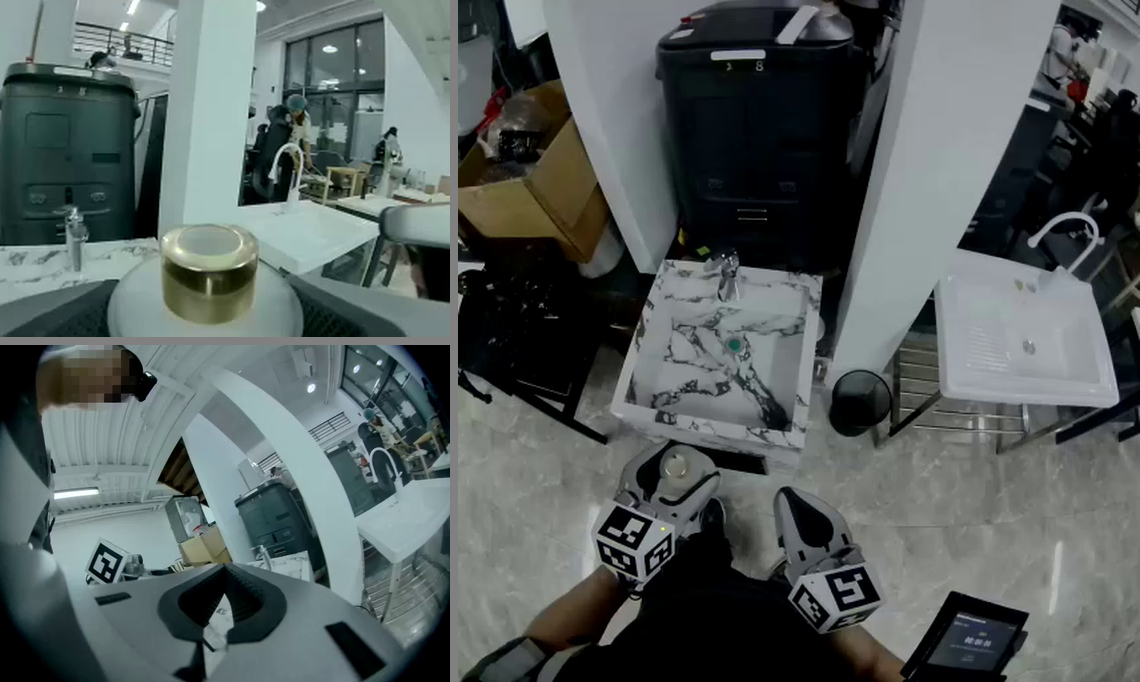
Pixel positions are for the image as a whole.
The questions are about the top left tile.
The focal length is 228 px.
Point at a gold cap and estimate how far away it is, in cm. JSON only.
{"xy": [208, 277], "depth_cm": 6.0}
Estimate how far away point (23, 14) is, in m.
1.027
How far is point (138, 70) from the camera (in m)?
5.456
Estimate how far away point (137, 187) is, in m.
1.339
